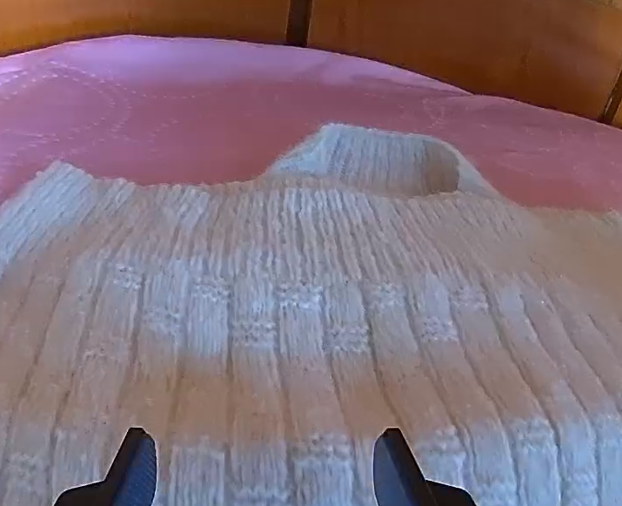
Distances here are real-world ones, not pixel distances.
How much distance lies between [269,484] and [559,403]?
103 mm

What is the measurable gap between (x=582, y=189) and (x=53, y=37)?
17.98 inches

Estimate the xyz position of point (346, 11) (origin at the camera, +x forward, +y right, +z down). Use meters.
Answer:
(0.455, 0.035, -0.220)

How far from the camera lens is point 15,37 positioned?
40.3 cm

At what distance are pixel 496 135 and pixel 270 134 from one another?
0.598 ft

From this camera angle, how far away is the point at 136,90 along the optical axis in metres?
0.366

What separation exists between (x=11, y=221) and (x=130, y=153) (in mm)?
100

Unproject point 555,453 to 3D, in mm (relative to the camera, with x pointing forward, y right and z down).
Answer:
(150, 79, 61)

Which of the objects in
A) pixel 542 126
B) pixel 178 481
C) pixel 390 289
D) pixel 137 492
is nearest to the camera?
pixel 137 492

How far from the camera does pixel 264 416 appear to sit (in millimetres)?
151

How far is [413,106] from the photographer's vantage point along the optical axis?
41.9cm

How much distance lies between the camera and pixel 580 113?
1.849 ft

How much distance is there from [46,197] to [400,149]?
188mm

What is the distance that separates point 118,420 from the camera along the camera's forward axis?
14.4 cm

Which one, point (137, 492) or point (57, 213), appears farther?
point (57, 213)

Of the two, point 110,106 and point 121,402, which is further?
point 110,106

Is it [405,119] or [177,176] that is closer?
[177,176]

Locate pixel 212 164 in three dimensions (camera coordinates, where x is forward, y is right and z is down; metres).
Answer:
(0.309, -0.057, -0.053)

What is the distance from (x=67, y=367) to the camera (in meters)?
0.158

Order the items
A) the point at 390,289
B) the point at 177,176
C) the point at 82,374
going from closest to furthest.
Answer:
the point at 82,374 < the point at 390,289 < the point at 177,176

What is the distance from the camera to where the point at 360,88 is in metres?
0.431

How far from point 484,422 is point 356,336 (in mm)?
53

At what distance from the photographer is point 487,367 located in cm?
17.7
